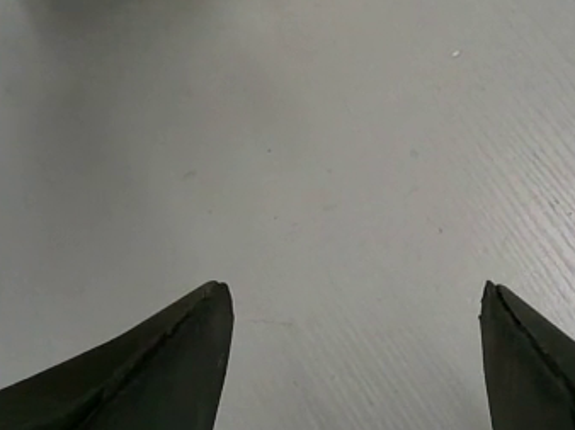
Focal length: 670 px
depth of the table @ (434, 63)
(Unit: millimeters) 324
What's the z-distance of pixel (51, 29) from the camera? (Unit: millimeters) 430
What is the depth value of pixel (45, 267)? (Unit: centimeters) 38.2
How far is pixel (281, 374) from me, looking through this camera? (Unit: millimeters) 312
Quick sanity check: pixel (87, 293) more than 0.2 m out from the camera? yes
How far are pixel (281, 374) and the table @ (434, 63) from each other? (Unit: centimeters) 16.8
